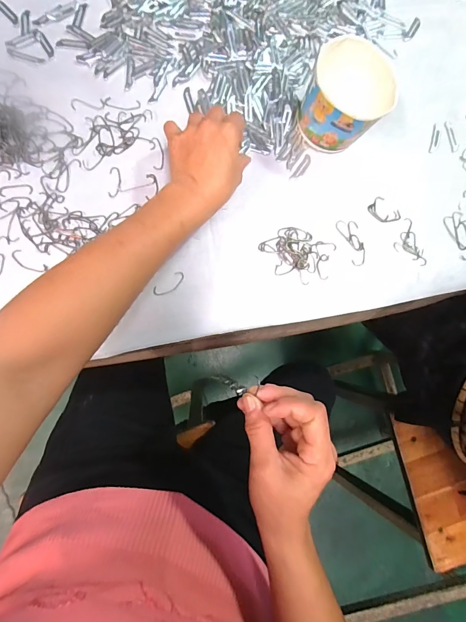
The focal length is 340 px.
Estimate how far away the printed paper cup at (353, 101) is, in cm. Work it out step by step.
Endpoints: (343, 35), (343, 151)
Actual size ≈ 13.1 cm
Size in the image = 151 - 35 = 116 px
Depth = focal length × actual size / size in the image = 340 × 13.1 / 116 = 38.4 cm
